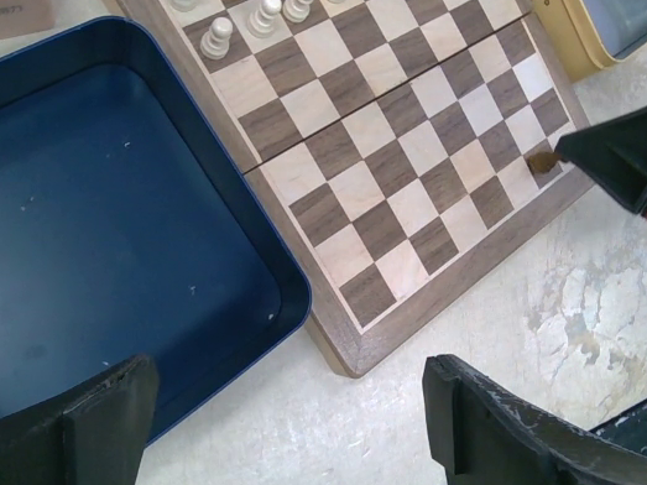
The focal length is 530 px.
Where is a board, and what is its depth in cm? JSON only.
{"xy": [402, 197], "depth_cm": 35.2}
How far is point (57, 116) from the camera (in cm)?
29.4
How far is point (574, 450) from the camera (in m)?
0.081
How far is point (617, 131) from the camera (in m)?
0.324
